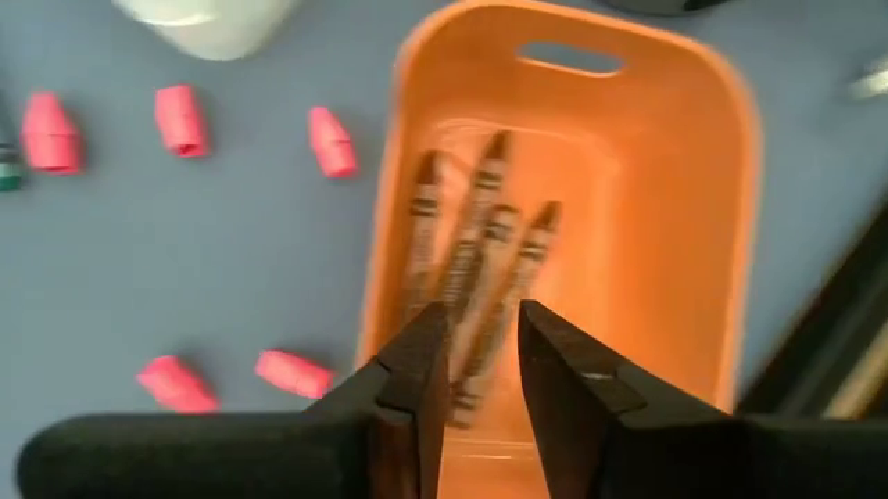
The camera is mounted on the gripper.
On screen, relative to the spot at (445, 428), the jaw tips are higher.
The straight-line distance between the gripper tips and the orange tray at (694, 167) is 8.9 cm.
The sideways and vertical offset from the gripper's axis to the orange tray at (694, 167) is 6.9 cm right and 2.9 cm up.
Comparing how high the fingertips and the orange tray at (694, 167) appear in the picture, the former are lower.
